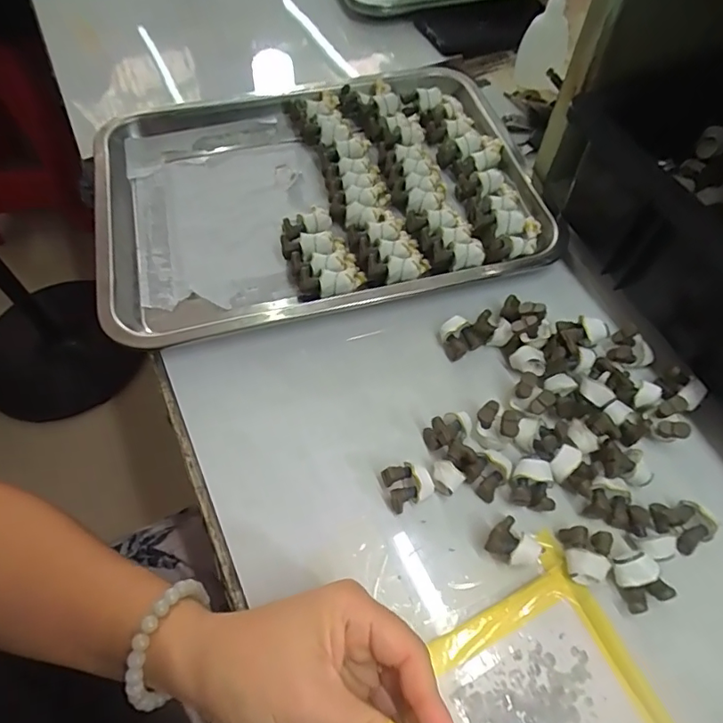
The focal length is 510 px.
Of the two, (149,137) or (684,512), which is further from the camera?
(149,137)

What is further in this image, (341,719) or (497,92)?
(497,92)

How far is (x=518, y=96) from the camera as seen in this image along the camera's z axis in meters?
0.520

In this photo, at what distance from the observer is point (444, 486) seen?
11.68 inches

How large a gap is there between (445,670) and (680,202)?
1.067 feet

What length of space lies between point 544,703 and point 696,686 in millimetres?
83

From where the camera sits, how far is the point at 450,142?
45.0 centimetres

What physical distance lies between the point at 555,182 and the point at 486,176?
63mm

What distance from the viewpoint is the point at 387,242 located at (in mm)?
384

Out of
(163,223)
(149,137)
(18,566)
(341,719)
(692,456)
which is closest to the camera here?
(341,719)

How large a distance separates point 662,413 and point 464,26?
519 millimetres

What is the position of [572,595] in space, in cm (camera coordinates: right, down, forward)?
(11.6, 12.8, 27.8)

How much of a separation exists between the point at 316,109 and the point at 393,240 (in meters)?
0.180

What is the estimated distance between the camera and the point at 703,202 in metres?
0.340

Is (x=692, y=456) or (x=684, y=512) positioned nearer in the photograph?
(x=684, y=512)

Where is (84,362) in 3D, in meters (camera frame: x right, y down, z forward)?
(-0.740, 0.004, 1.357)

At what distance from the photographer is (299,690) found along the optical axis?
205mm

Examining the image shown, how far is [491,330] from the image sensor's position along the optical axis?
351 millimetres

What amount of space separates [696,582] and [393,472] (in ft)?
0.606

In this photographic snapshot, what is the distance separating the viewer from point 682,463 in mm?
324

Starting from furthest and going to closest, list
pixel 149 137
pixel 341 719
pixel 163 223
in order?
pixel 149 137, pixel 163 223, pixel 341 719

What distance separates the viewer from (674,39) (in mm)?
320

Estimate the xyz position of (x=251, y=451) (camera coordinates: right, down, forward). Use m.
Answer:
(-0.071, 0.059, 0.330)
